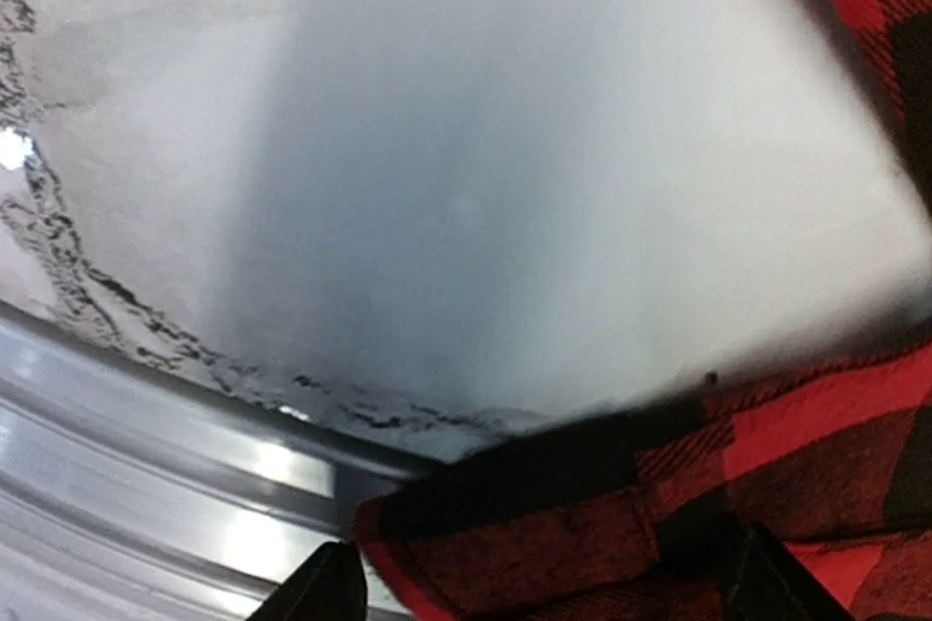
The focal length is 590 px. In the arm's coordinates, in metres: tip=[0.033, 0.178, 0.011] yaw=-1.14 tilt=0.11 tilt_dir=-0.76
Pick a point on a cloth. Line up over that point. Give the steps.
Cloth: pixel (920, 473)
Spot straight below the gripper: (532, 572)
Offset right in the picture ≈ 0.072 m
Offset up in the picture ≈ 0.014 m
Picture right, in the arm's axes = (cos(yaw), sin(yaw)) = (cos(-1.14), sin(-1.14)) = (0.418, -0.909)
Picture up, in the arm's axes = (-sin(yaw), cos(yaw)) = (0.909, 0.418)
Move = offset right * picture right + offset up * picture up = 0.072 * (0.418, -0.909) + 0.014 * (0.909, 0.418) = (0.043, -0.060) m
New position = tip + move = (0.033, 0.178) + (0.043, -0.060) = (0.076, 0.118) m
Length of the move = sqrt(0.043^2 + (-0.060)^2) = 0.074 m
Lined up already (within 0.02 m)? 0.074 >= 0.02, so no
